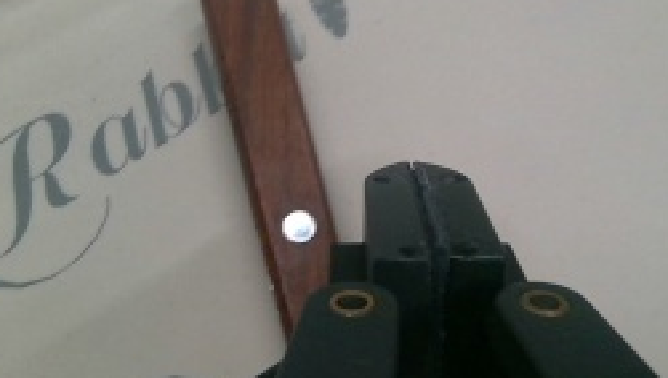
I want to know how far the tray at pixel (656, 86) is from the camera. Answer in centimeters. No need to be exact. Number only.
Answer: 15
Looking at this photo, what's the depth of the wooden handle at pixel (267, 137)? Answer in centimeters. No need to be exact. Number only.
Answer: 12
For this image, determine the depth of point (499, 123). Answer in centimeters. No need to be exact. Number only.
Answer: 14
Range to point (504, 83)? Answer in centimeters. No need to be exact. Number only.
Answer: 14
